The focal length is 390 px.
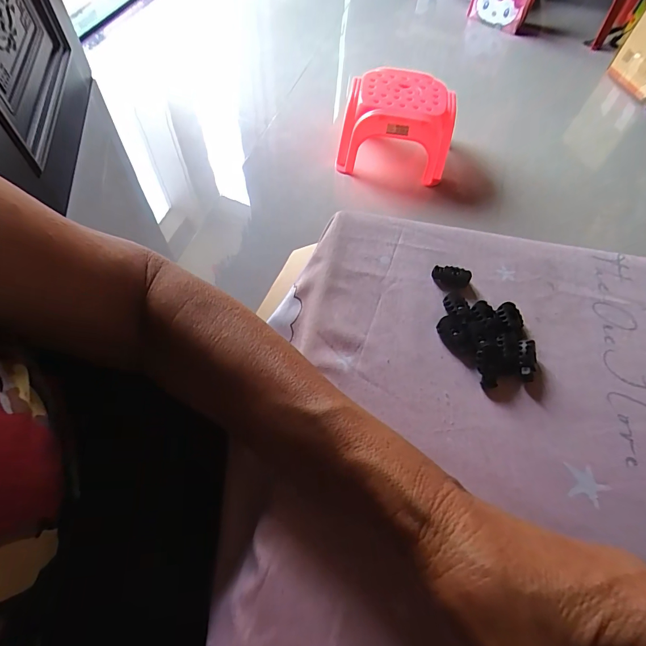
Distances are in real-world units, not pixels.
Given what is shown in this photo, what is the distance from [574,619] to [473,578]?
0.032 m

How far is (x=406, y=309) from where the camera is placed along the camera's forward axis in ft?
0.935

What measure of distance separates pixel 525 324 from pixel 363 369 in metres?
0.127

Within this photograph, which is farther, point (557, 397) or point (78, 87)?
point (78, 87)

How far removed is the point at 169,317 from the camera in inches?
8.46

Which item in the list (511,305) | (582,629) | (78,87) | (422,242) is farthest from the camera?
(78,87)

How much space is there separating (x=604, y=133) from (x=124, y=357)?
69.57 inches

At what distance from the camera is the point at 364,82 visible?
40.31 inches

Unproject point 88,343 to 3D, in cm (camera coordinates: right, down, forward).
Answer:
(-12.7, 1.1, 20.8)

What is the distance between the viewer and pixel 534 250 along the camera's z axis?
32.3cm

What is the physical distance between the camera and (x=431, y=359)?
265 millimetres

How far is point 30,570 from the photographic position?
14.1cm

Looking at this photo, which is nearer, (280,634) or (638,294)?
(280,634)

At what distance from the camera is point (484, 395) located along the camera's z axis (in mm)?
254

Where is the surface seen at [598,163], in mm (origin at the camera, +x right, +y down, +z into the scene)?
(974, -566, 1365)

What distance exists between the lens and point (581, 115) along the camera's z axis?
151.0 centimetres

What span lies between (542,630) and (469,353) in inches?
6.21

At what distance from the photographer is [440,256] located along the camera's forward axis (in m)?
0.315

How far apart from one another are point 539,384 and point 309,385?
0.164 meters

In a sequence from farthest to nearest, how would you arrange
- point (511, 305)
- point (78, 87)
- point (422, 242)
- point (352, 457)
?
point (78, 87), point (422, 242), point (511, 305), point (352, 457)

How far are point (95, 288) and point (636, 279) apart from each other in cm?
38.6

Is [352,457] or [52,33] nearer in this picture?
[352,457]

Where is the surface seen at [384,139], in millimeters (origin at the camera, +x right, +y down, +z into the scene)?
(165, -491, 1031)
